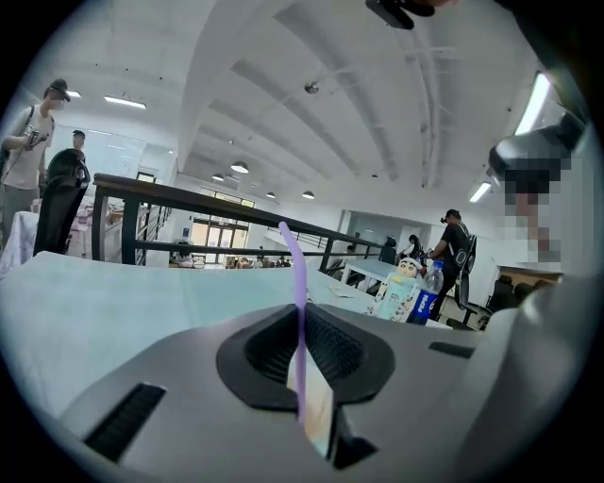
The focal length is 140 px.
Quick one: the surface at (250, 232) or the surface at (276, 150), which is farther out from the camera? The surface at (250, 232).
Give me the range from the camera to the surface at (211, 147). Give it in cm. 471 cm.
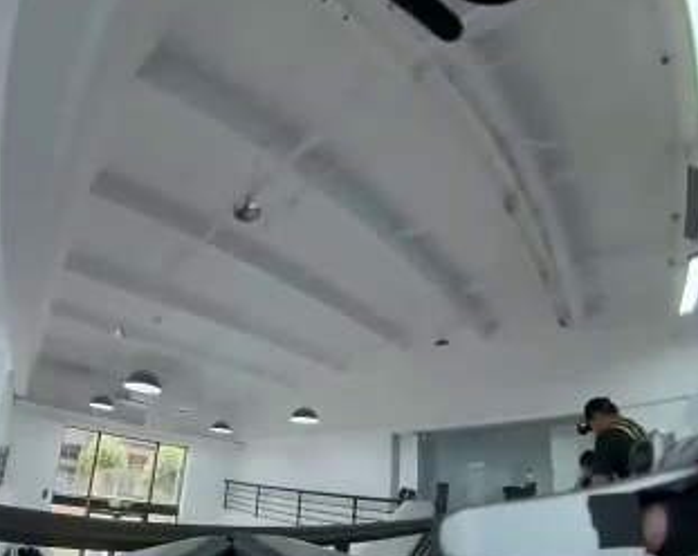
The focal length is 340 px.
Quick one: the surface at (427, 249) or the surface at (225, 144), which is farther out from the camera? The surface at (427, 249).
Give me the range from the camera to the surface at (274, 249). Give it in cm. 423 cm.
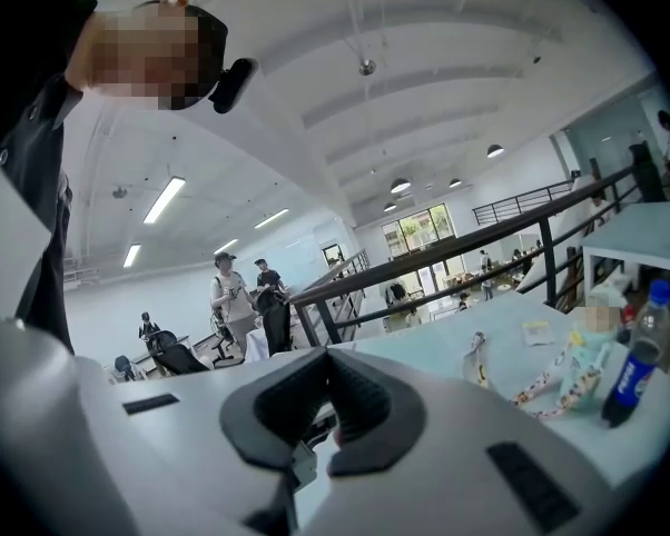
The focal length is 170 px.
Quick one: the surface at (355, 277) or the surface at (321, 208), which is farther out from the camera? The surface at (321, 208).
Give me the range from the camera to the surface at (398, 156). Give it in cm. 481 cm.
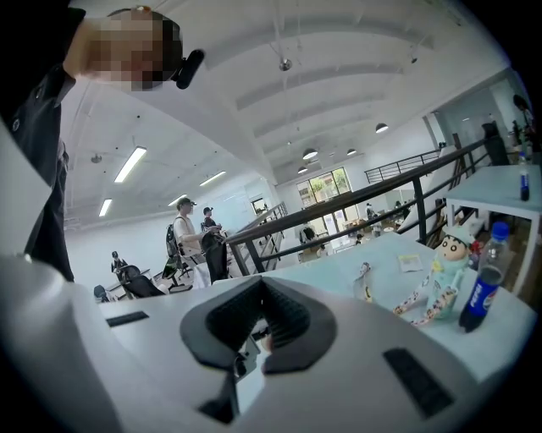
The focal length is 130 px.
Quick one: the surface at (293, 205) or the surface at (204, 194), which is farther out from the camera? The surface at (293, 205).
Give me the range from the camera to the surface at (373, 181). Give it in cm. 549 cm.
